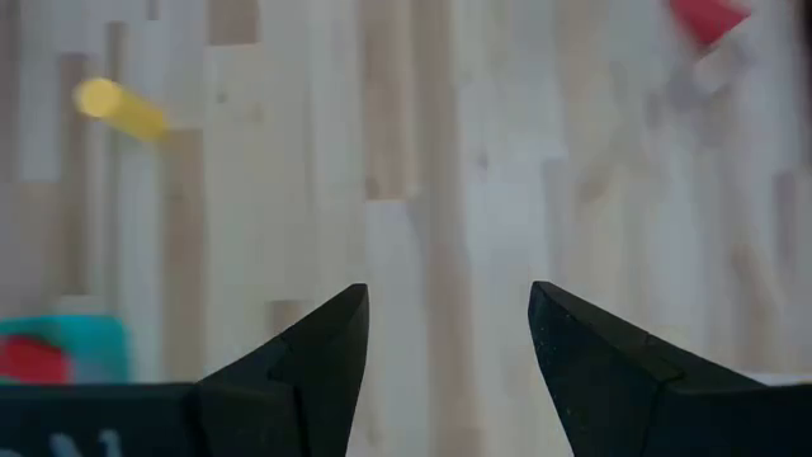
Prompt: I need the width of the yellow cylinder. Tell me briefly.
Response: Around 29 millimetres, I'd say.

